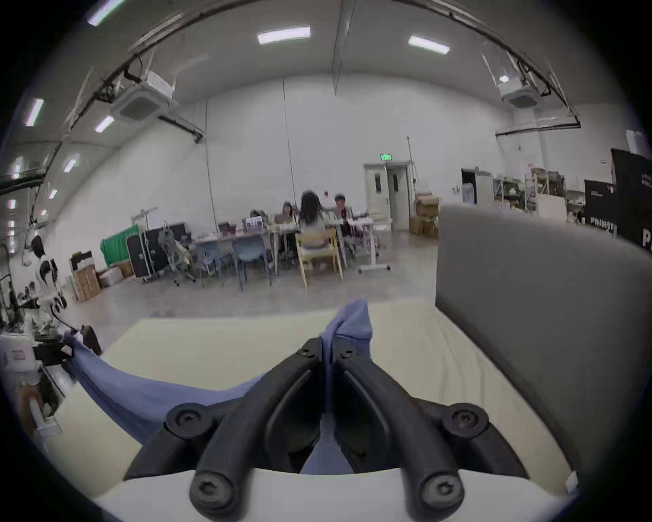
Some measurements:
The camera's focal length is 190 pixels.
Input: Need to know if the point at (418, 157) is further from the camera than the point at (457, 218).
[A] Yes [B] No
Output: A
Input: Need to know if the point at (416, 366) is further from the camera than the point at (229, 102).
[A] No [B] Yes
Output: A
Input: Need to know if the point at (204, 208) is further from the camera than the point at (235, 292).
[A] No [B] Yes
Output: B
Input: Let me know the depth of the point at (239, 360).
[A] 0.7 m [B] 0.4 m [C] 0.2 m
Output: A
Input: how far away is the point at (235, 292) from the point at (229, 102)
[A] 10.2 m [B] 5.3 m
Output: B
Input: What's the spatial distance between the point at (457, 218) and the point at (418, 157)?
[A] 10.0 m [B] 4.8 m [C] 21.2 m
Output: B
